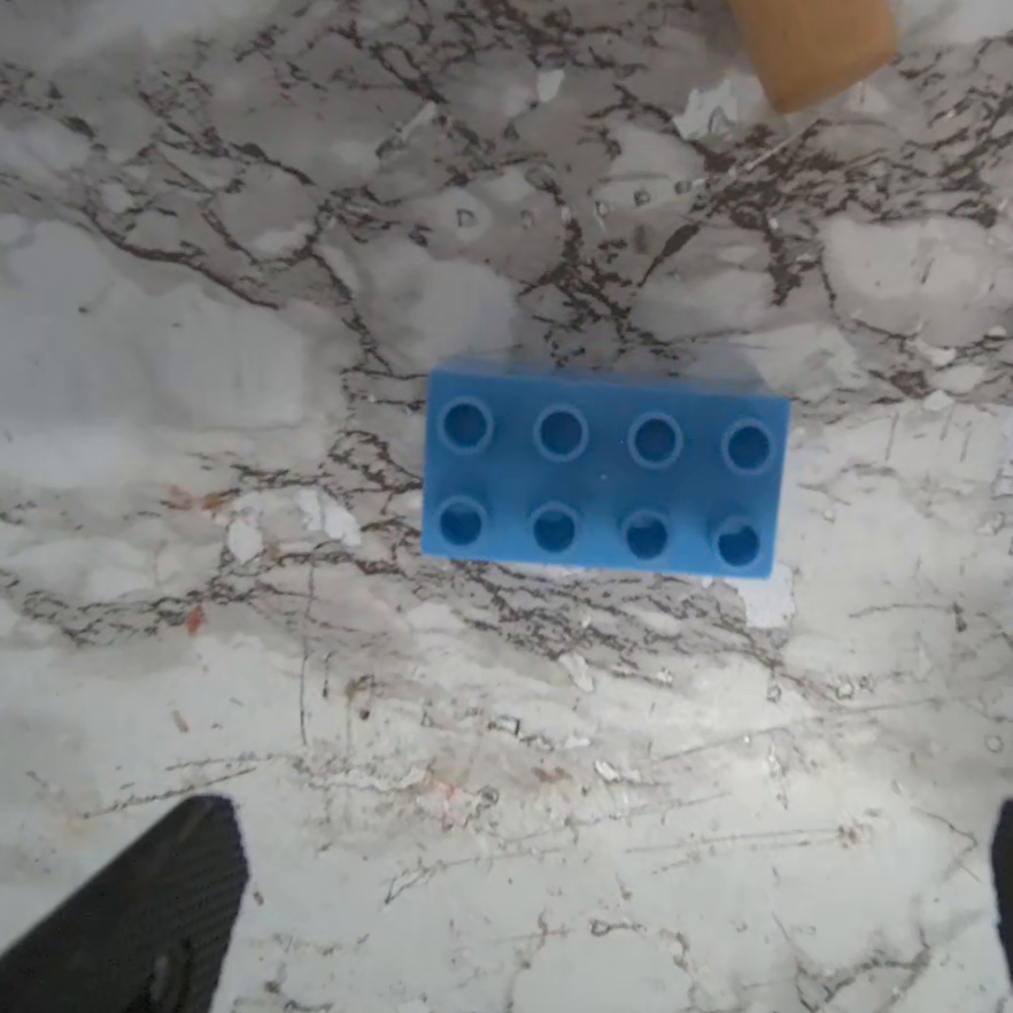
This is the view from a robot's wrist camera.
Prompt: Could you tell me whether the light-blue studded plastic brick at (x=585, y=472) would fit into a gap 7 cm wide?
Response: yes

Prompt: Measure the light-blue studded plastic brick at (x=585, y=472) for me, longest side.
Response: 6.3 cm

